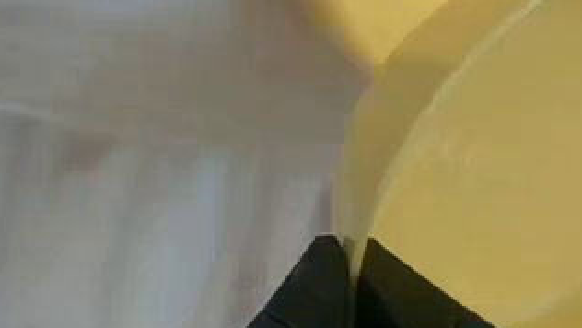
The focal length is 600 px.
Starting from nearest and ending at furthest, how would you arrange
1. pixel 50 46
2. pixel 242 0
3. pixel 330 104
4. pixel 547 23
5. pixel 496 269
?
pixel 547 23 < pixel 496 269 < pixel 50 46 < pixel 242 0 < pixel 330 104

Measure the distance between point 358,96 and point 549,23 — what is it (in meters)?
0.133

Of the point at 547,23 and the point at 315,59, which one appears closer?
the point at 547,23

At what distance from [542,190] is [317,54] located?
12.2 centimetres

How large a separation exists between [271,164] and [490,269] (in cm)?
11.5

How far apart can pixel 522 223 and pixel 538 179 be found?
0.012 meters

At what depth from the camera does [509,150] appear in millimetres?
138

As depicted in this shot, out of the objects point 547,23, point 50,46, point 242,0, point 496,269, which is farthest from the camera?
point 242,0

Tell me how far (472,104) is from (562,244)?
4.9 cm

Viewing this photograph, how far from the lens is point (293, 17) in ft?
0.773

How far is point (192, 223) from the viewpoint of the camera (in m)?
0.277

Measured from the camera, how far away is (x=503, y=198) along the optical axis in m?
0.143

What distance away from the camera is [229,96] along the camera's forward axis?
0.759ft

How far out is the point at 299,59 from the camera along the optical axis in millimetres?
241

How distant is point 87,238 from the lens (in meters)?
0.254

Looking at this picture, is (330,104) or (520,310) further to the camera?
(330,104)

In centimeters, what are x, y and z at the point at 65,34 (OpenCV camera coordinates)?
(-7.7, -4.5, 20.2)

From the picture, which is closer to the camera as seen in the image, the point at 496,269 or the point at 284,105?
the point at 496,269

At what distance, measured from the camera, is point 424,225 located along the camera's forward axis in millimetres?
139

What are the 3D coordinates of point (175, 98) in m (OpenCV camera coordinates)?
(-0.043, -0.025, 0.223)

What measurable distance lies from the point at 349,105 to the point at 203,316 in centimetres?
12.5

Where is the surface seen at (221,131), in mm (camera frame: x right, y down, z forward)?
(-27, -13, 233)

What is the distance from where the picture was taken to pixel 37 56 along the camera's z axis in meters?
0.200
